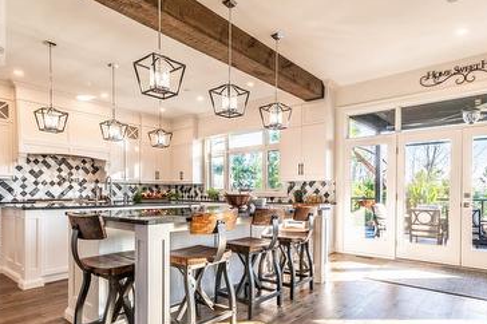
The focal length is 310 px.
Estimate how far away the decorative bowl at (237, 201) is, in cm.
295.7
